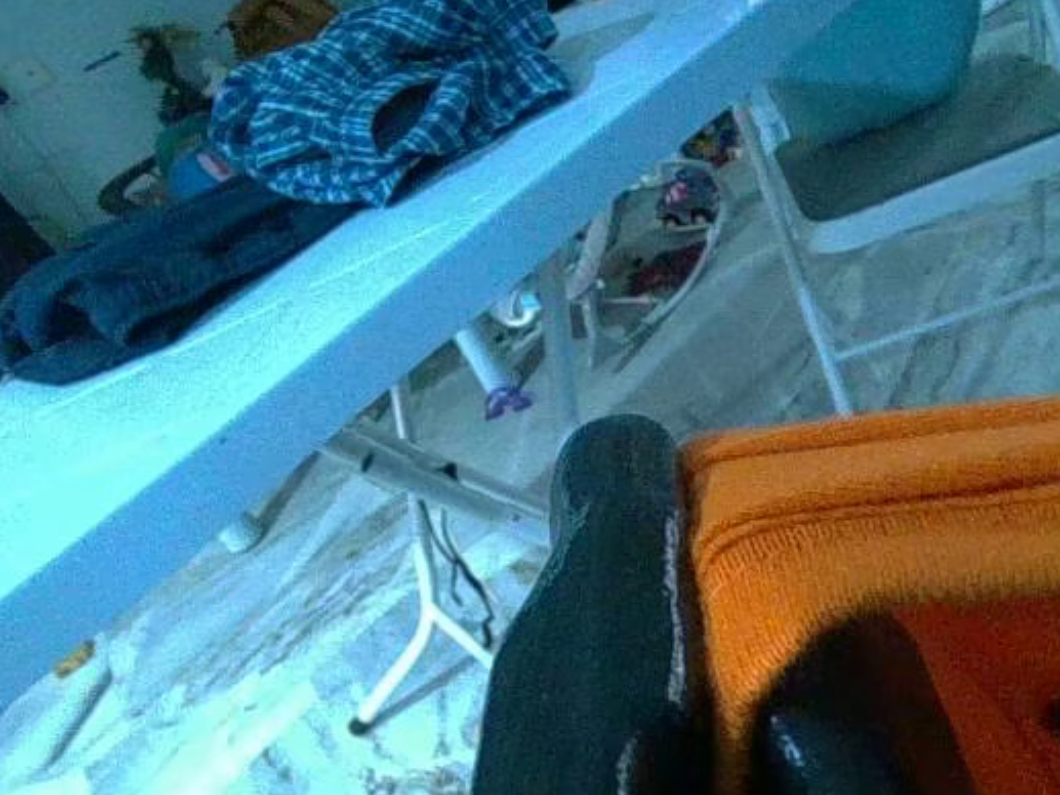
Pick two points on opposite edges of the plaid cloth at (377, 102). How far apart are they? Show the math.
True size ≈ 24.6 cm
Edges: (243, 170), (549, 16)
Apparent size = √((549 - 243)² + (170 - 16)²) = 343 px
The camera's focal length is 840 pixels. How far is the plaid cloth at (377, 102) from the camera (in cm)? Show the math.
Distance = focal length · true size / apparent size = 840 · 24.6 / 343 = 60.2 cm
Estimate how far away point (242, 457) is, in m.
0.39
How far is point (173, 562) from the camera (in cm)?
37.9
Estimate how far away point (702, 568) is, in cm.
6.5
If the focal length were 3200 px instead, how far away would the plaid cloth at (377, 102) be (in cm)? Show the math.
Distance = focal length · true size / apparent size = 3200 · 24.6 / 343 = 229.5 cm
